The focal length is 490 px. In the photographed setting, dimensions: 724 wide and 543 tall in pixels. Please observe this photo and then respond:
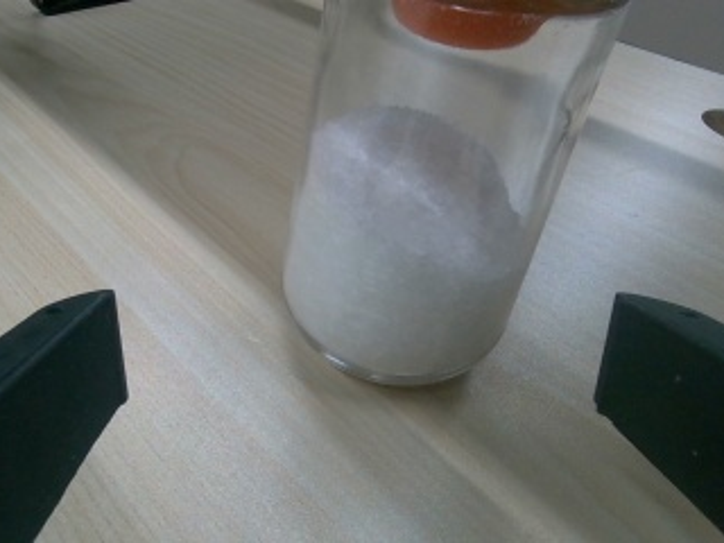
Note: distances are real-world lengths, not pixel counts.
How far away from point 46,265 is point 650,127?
0.867 ft

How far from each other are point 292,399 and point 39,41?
0.23 m

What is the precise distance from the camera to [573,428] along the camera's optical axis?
128mm

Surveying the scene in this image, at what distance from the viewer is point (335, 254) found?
108mm

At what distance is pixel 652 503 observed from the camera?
0.388ft

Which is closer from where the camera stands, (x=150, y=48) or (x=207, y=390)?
(x=207, y=390)

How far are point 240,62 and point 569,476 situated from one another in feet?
0.74

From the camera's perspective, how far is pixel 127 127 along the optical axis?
18.9 centimetres

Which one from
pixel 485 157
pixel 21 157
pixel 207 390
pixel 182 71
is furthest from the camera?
pixel 182 71

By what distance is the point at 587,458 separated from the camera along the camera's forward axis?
0.404 ft

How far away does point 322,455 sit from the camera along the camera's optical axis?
0.11m

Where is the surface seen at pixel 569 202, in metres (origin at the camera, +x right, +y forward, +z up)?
(0.079, 0.197, 0.027)

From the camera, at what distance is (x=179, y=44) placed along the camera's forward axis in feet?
0.81

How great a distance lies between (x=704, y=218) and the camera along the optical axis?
200mm

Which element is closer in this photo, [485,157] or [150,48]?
[485,157]

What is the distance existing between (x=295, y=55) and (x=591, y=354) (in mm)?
203

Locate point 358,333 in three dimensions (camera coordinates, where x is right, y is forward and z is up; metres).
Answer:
(-0.001, 0.116, -0.015)

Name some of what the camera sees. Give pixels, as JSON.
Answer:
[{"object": "orange stopper", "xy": [478, 21]}]
